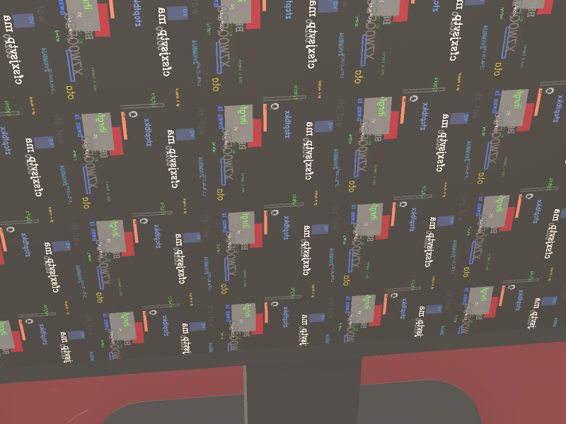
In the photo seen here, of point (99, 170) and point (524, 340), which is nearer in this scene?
point (99, 170)

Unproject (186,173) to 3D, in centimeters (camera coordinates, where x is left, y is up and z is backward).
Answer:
(3.7, 1.5, -43.9)

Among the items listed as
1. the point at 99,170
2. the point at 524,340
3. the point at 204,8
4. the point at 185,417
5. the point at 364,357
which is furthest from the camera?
the point at 364,357

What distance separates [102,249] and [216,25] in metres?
0.114

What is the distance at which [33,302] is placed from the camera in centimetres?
47.6

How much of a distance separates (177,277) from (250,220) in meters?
0.042

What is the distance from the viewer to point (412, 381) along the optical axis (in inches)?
26.45

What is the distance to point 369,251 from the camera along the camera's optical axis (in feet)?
1.566

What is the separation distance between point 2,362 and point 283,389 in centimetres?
13.3

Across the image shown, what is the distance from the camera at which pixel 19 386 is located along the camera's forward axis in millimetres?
680

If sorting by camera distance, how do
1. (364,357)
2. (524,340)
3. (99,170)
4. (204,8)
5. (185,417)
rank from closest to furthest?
1. (204,8)
2. (99,170)
3. (524,340)
4. (185,417)
5. (364,357)

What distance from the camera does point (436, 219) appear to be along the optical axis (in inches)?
18.46

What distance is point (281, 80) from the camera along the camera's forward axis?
415mm

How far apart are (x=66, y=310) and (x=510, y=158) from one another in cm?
19.5

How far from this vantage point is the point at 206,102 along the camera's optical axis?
41.9cm

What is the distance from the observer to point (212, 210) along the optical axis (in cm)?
45.3

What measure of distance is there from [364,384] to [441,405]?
47 millimetres

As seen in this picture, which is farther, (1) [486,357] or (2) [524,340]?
(1) [486,357]

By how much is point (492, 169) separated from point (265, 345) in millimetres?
132

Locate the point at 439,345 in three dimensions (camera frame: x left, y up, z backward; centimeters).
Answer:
(-7.2, -6.1, -52.1)

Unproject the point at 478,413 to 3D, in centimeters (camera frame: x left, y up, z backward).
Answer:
(-11.3, -11.7, -65.6)

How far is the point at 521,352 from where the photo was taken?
0.703 meters
